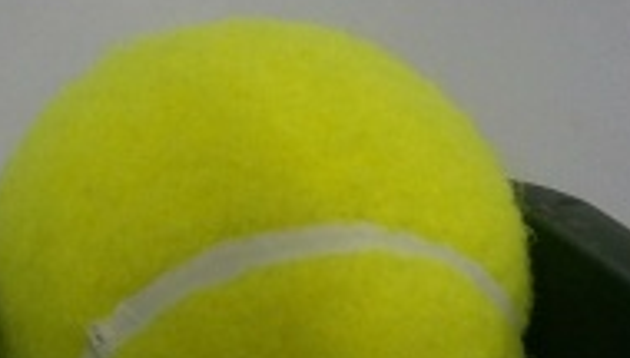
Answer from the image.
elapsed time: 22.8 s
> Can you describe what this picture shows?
A fuzzy yellow-green tennis ball with a pale curved seam fills most of the view. Part of a dark green or black object shows behind it on the right. The background is plain grey and the image is slightly blurry.
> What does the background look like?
It is a plain, light grey surface with no clear pattern.
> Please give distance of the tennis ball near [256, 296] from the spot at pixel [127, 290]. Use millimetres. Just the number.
12
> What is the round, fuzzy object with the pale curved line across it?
It is a tennis ball.
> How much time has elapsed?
22.8 seconds
